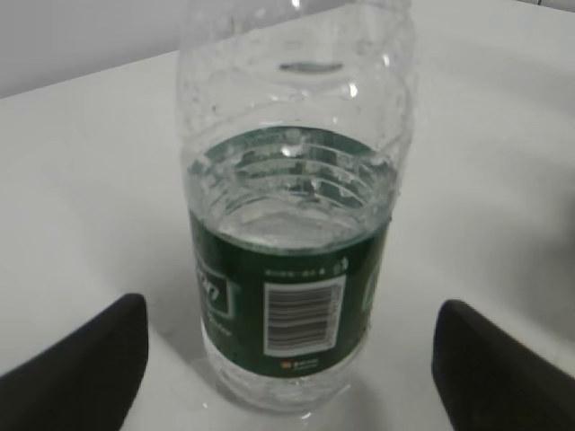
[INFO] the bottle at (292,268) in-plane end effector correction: Left by 0.1 cm, then up by 2.0 cm
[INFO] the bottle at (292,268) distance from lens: 10.6 cm
